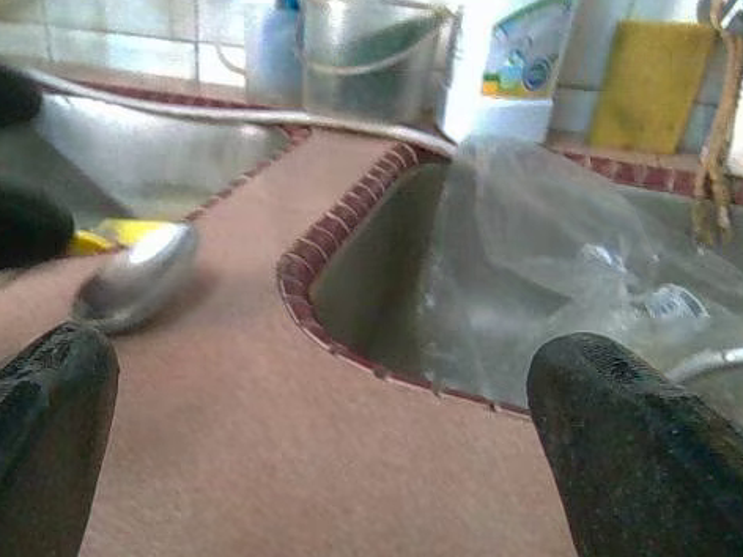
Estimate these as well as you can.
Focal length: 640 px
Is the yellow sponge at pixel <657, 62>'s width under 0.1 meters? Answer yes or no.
yes
